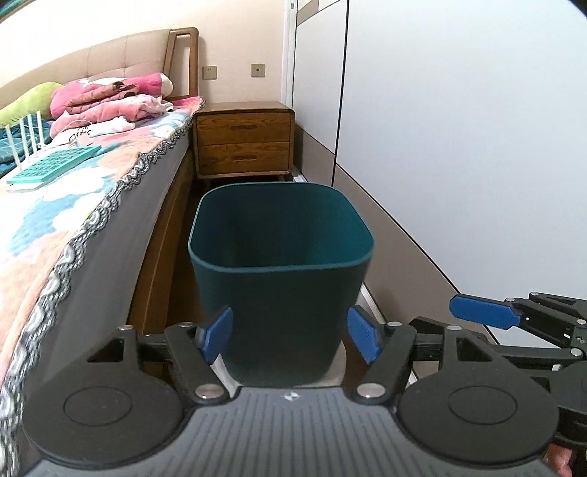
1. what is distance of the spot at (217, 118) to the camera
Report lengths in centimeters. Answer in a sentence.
The spot at (217, 118) has a depth from the camera of 113.6cm.
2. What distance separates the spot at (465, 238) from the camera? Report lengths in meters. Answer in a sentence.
The z-distance from the camera to the spot at (465, 238) is 0.364m.
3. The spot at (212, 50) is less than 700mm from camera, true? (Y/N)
N
